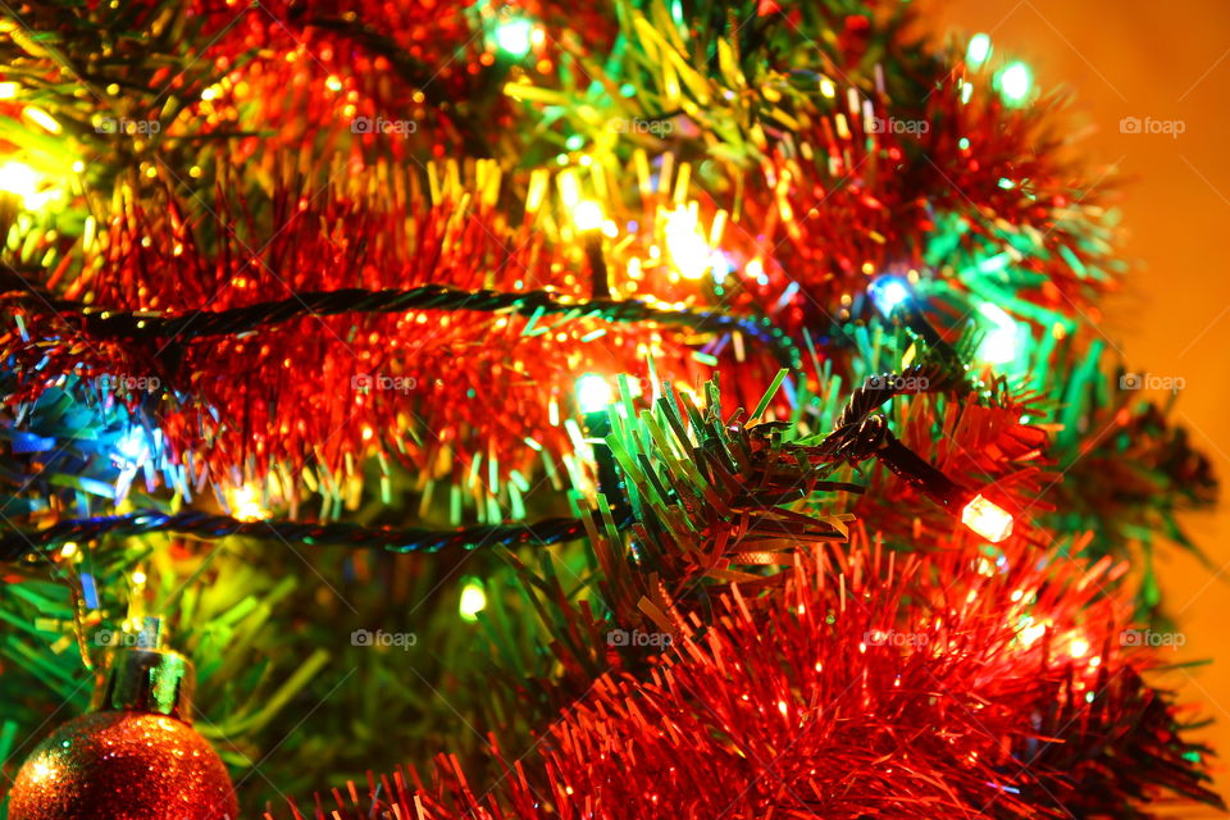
what is distance of the ornament cap to the camera
Round it.
roughly 23 cm
3 cm wide hole, the ornament cap pass or not
yes
